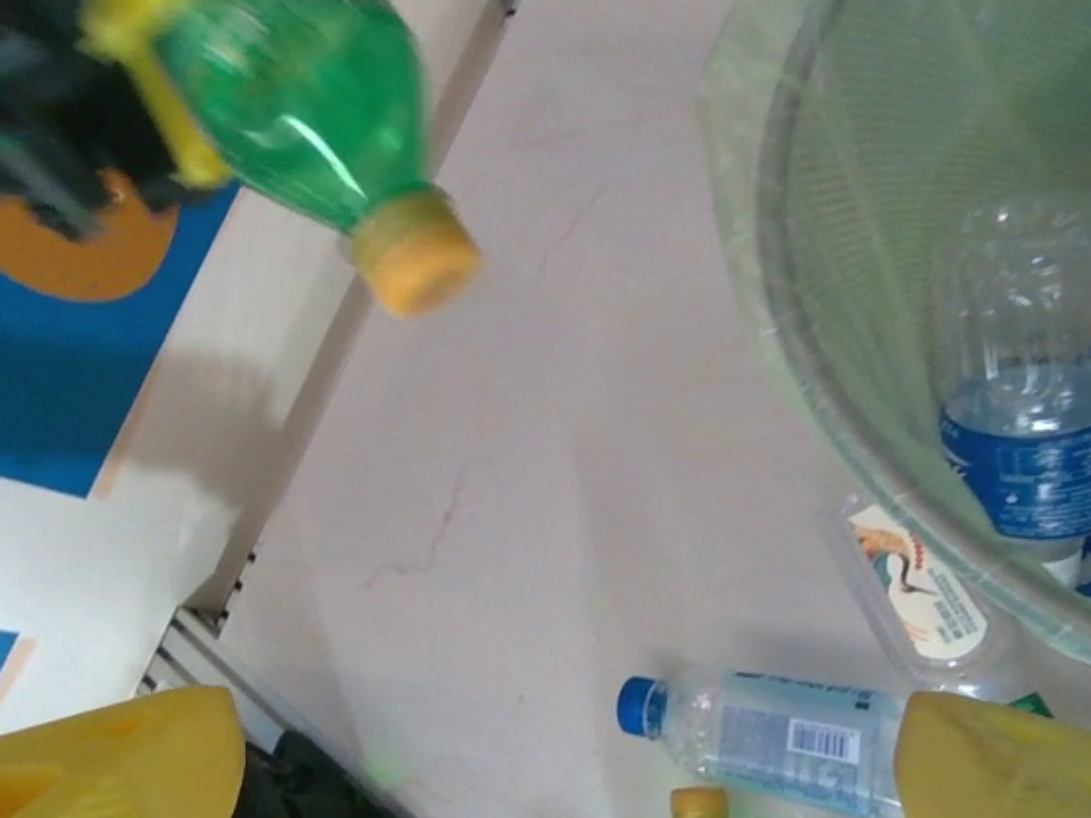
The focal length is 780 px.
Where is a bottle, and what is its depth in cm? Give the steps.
Position in the image: (296, 68)
Opposite edges: (261, 191), (421, 71)
Size in pixels = sqrt((421 - 261)**2 + (191 - 71)**2) = 200 px
Actual size ~ 5.2 cm
Distance from the camera = focal length * actual size / size in pixels = 780 * 5.2 / 200 = 20.3 cm
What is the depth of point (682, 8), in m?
0.643
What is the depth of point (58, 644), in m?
0.675
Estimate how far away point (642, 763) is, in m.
0.457
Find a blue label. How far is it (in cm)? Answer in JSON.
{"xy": [1044, 488], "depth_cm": 28.6}
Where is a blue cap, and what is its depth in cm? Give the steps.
Position in the image: (644, 696)
Opposite edges: (635, 735), (646, 677)
Size in pixels = sqrt((646 - 635)**2 + (735 - 677)**2) = 59 px
Actual size ~ 3.2 cm
Distance from the camera = focal length * actual size / size in pixels = 780 * 3.2 / 59 = 42.3 cm
